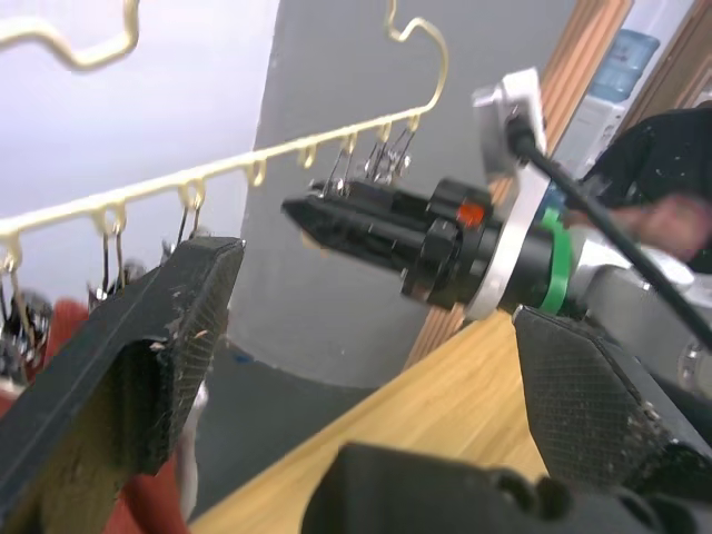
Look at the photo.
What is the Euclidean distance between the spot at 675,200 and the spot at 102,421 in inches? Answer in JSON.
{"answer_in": 41.3}
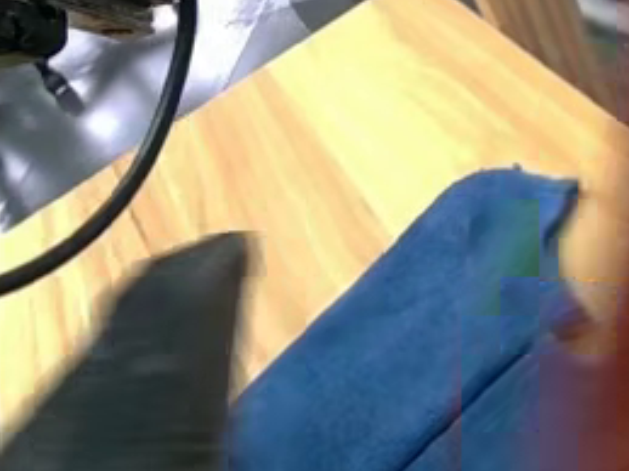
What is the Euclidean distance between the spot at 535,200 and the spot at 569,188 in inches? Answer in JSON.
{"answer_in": 0.6}
